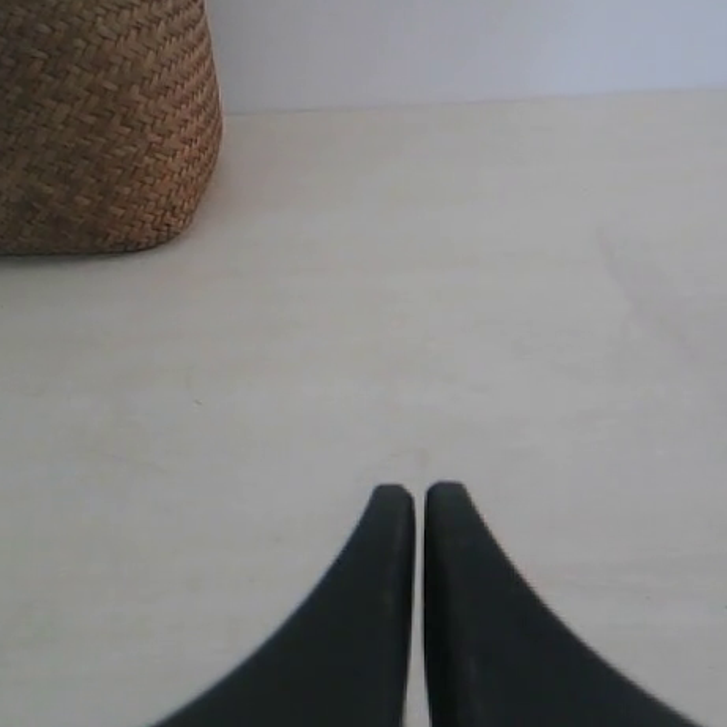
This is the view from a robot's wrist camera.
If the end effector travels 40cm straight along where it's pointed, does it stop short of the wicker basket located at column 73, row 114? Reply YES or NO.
NO

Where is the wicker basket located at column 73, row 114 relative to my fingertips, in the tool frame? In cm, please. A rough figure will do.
left 18cm, up 4cm, forward 32cm

